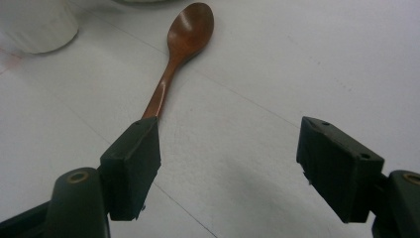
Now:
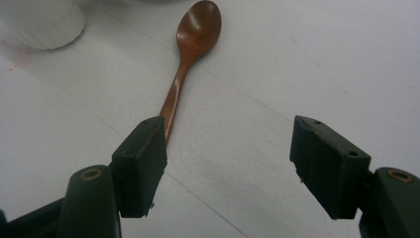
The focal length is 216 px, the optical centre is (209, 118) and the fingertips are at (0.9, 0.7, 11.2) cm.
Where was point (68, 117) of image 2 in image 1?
[51, 119]
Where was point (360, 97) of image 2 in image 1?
[365, 96]
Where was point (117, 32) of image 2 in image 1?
[109, 36]
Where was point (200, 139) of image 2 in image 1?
[186, 141]
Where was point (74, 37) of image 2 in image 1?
[66, 41]
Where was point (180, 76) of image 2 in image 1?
[167, 75]
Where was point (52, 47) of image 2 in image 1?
[43, 50]
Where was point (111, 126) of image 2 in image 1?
[93, 127]
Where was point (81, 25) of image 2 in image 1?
[74, 30]
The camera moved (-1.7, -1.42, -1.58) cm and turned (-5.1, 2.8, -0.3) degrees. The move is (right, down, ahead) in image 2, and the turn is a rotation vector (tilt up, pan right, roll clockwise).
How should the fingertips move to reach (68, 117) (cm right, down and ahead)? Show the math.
In image 1: (51, 119)
Lens distortion: small
Corrected for the turn = (51, 119) rotated by (5.1, -2.8, 0.3) degrees = (34, 99)
Disparity in x = 34 - 68 = -34 px
Pixels from centre = 34 - 209 = -175 px
Depth = (focal length × move right - pixels from centre × move ahead) / disparity = (216 × (-1.7) - (-175) × (-1.58)) / (-34) = (-367.2 - 276.5) / (-34) = -643.7 / (-34) = 18.9 cm
Right of the camera = (x - centre x) × depth / focal length = (68 - 209) × 18.9 / 216 = -12.3 cm
Down from the camera = (y - centre y) × depth / focal length = (117 - 118) × 18.9 / 216 = -0.1 cm
Offset = (right, down, depth) - fingertips = (-12.3, -0.1, 18.9) - (0.9, 0.7, 11.2) = (-13.2, -0.8, 7.7) cm
Between the fingers? no
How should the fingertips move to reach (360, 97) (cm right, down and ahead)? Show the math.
In image 1: (365, 96)
Lens distortion: small
Corrected for the turn = (365, 96) rotated by (5.1, -2.8, 0.3) degrees = (351, 78)
Disparity in y = 78 - 97 = -19 px
Pixels from centre = 78 - 118 = -40 px
Depth = (focal length × move down - pixels from centre × move ahead) / disparity = (216 × (-1.42) - (-40) × (-1.58)) / (-19) = (-306.72 - 63.2) / (-19) = -369.92 / (-19) = 19.5 cm
Right of the camera = (x - centre x) × depth / focal length = (360 - 209) × 19.5 / 216 = 13.6 cm
Down from the camera = (y - centre y) × depth / focal length = (97 - 118) × 19.5 / 216 = -1.9 cm
Offset = (right, down, depth) - fingertips = (13.6, -1.9, 19.5) - (0.9, 0.7, 11.2) = (12.7, -2.6, 8.3) cm
Between the fingers? no
